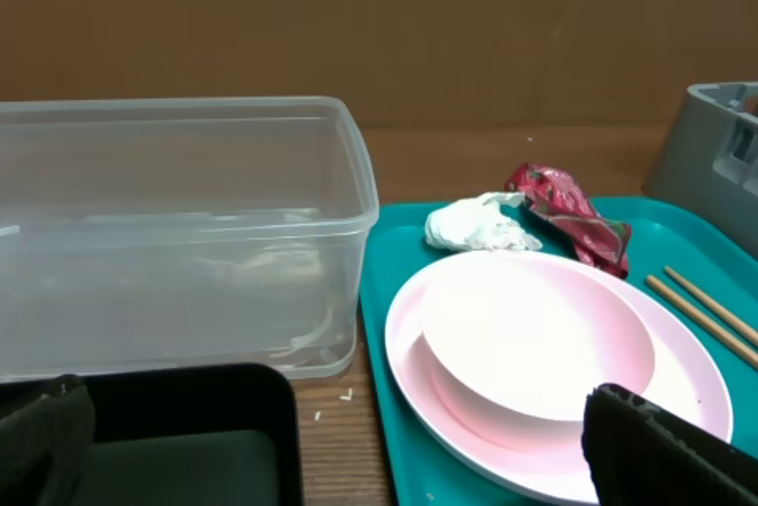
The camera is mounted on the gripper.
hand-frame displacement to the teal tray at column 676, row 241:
right: 11.0 inches; down: 5.2 inches; forward: 12.1 inches
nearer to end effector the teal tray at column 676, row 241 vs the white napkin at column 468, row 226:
white napkin
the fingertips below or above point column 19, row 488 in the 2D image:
above
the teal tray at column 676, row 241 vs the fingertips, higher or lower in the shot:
higher
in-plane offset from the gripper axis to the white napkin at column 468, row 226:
right: 3.8 inches; down: 4.0 inches
